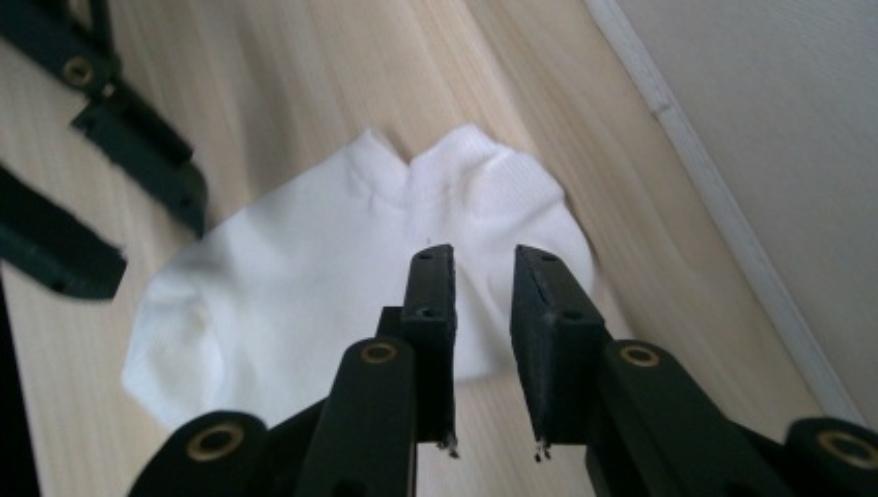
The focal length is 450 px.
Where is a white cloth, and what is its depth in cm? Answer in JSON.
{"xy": [270, 295], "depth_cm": 15.7}
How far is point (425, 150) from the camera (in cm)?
15.8
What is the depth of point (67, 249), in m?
0.122
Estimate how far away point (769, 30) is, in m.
0.096
